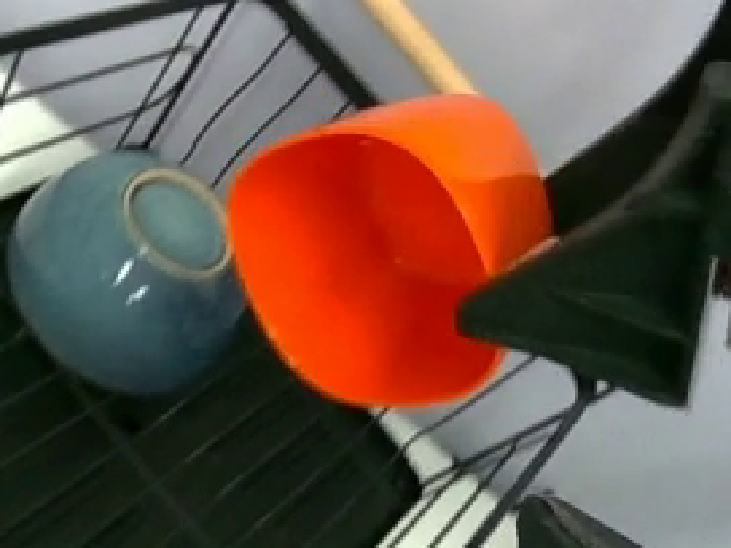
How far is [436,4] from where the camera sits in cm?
65.0

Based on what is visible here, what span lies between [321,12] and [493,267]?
324mm

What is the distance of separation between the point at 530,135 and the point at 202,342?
9.92 inches

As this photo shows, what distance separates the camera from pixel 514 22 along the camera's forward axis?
2.111ft

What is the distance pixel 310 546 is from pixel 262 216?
0.267 meters

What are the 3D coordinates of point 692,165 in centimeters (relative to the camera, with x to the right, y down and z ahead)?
(8.9, -2.9, 30.6)

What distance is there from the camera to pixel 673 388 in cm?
33.6

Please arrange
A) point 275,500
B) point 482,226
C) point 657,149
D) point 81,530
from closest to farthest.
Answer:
point 482,226 < point 657,149 < point 81,530 < point 275,500

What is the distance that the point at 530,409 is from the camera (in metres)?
0.794

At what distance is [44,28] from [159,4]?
83mm

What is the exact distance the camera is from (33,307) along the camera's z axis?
1.769ft

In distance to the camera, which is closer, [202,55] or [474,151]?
[474,151]

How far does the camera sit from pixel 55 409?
1.804 ft

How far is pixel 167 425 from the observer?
1.926 feet

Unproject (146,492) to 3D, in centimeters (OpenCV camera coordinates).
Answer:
(-11.9, 11.9, 55.4)

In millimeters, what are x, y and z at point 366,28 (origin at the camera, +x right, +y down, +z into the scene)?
(-1, -141, 633)

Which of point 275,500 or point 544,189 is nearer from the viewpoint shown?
point 544,189

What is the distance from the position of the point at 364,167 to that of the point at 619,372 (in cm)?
13.4

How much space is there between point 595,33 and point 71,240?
32.0 cm

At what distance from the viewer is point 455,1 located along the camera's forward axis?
64.7 cm

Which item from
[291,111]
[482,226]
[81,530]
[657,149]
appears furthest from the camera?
[291,111]

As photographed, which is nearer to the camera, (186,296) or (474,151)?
(474,151)

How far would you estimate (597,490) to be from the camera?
0.822m
